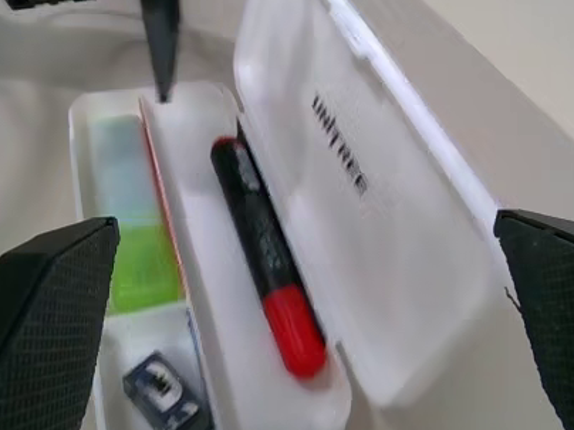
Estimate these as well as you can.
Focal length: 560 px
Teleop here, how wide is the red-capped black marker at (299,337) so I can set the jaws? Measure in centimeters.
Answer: 1.8cm.
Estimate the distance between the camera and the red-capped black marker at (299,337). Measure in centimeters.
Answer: 20.6cm.
